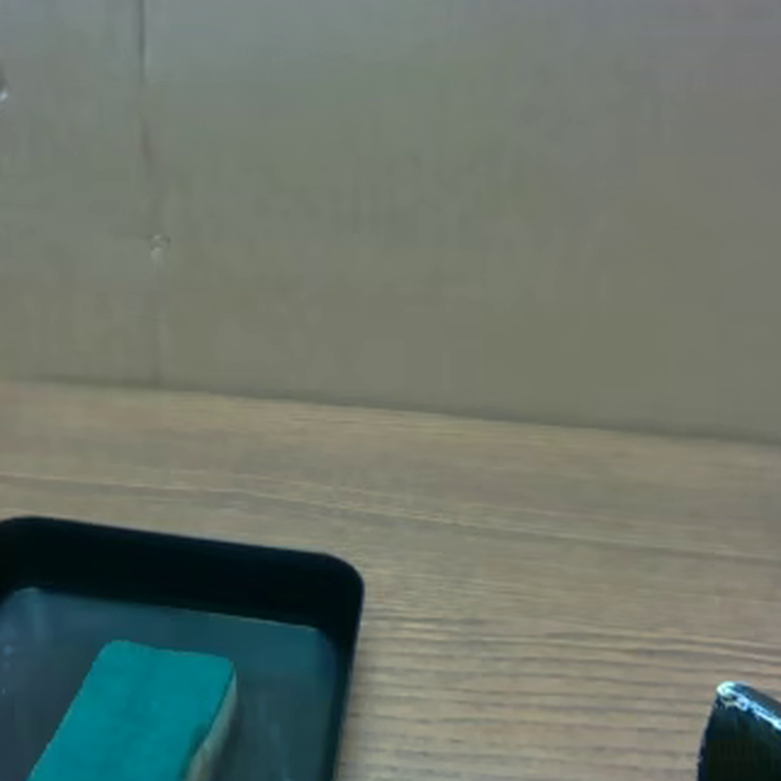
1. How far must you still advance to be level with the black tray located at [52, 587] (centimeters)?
25.4cm
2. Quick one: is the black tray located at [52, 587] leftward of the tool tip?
yes
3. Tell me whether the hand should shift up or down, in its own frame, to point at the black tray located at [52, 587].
down
